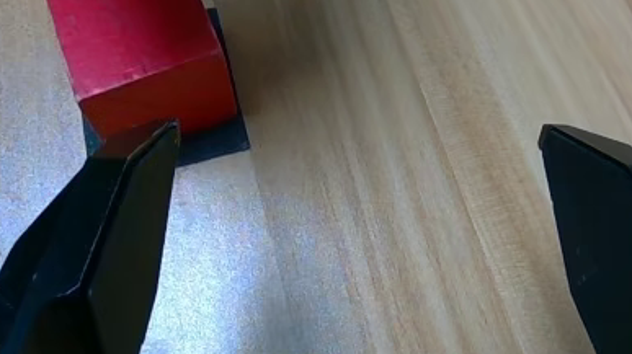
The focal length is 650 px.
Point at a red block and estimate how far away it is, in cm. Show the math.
Pixel: (131, 23)
Edges: (70, 74), (213, 28)
Size in pixels = sqrt((213 - 70)^2 + (74 - 28)^2) = 150 px
Actual size: about 3.9 cm
Depth = focal length * actual size / size in pixels = 650 * 3.9 / 150 = 16.9 cm
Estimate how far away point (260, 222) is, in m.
0.191
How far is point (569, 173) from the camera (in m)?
0.118
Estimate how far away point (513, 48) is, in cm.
21.7
